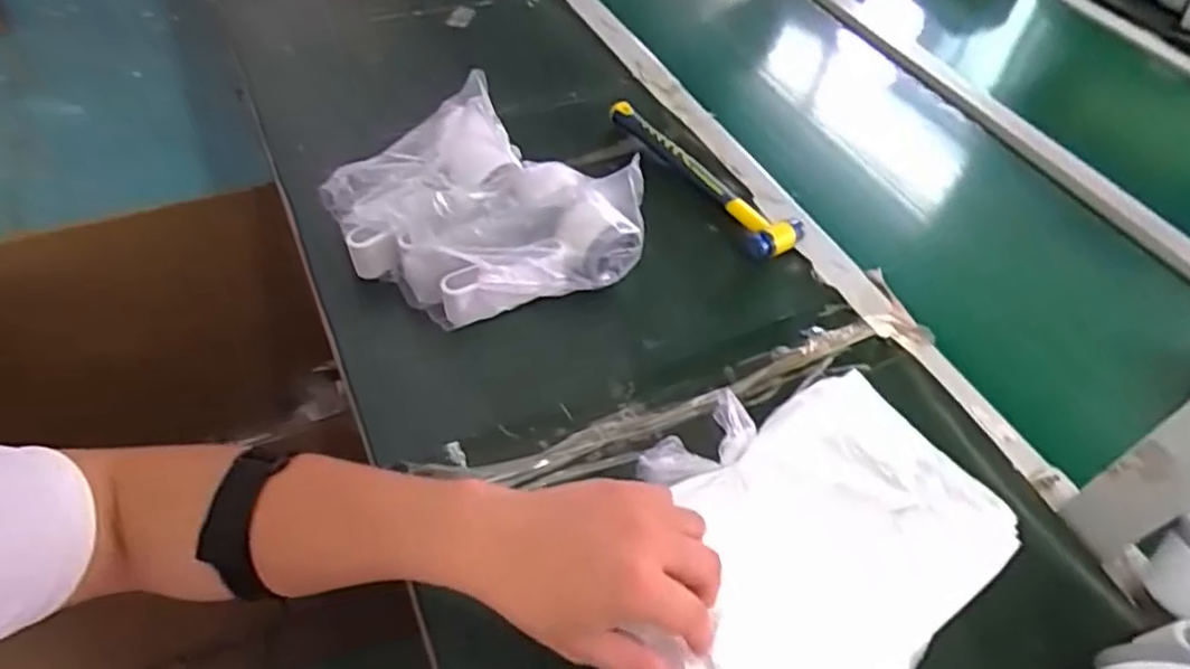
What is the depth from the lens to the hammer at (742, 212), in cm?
70.0
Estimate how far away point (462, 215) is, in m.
0.559
